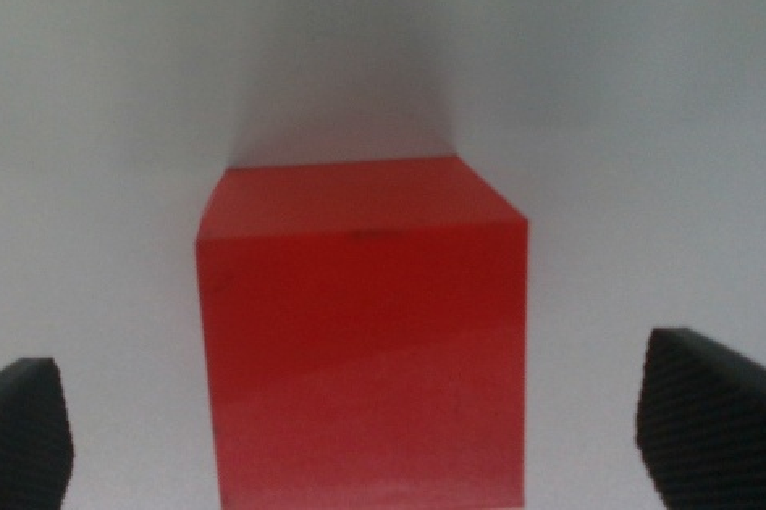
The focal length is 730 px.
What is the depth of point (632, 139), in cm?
15.5
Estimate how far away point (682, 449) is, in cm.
10.7
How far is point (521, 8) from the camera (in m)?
0.147
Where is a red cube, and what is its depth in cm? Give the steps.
Pixel: (364, 254)
Edges: (203, 335), (523, 331)
Apparent size = √((523 - 203)² + (335 - 331)²) = 320 px
True size ≈ 4.8 cm
Depth = focal length · true size / apparent size = 730 · 4.8 / 320 = 10.9 cm
